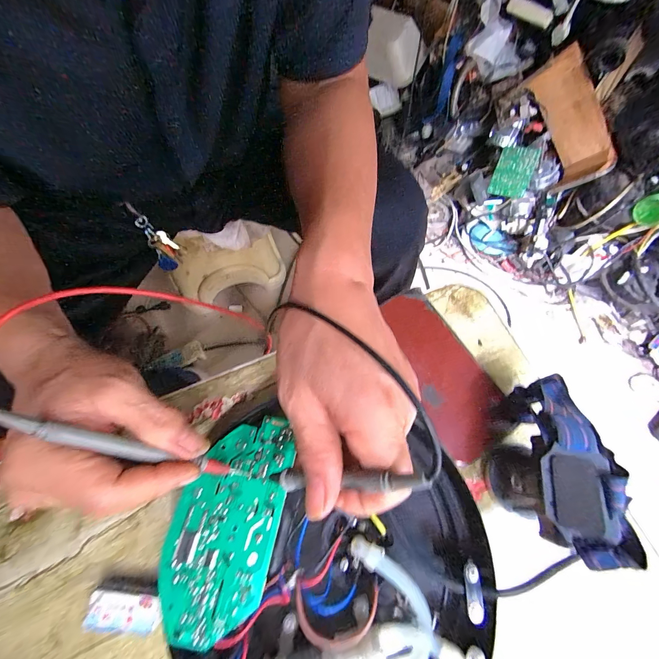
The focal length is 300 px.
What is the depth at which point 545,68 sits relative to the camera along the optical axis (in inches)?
29.51

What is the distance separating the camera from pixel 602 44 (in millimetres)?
681

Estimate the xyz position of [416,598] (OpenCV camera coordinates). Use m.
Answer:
(0.057, 0.176, 0.195)

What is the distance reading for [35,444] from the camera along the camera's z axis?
0.504ft

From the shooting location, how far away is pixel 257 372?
0.966 ft

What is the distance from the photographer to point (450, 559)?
0.211m

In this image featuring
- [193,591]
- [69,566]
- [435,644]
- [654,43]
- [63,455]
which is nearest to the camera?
[63,455]

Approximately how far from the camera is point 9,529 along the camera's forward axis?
245 millimetres

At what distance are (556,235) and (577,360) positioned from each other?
36.4 centimetres

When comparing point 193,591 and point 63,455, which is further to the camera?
point 193,591

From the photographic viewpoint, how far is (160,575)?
0.200 m

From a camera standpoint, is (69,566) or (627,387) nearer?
(69,566)

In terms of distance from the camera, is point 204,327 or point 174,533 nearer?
point 174,533

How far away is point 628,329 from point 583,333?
0.328ft

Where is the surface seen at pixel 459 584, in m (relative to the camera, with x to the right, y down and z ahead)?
(0.081, 0.159, 0.186)

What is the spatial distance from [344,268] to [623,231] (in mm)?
945

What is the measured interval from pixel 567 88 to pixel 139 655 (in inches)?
48.56

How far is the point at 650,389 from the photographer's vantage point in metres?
0.769

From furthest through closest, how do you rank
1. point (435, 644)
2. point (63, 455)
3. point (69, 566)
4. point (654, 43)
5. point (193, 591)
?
point (654, 43) → point (69, 566) → point (193, 591) → point (435, 644) → point (63, 455)

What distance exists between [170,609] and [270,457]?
10.8 centimetres

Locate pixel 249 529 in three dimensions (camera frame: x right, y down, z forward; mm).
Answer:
(-58, 145, 217)

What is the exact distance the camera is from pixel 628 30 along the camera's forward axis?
2.141 ft

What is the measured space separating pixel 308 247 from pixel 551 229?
3.235 feet
